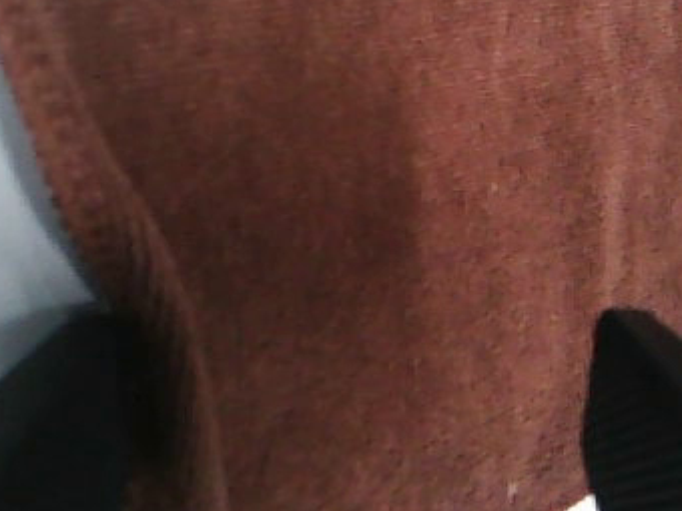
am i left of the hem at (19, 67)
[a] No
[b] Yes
[a]
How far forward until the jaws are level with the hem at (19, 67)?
0.9 centimeters
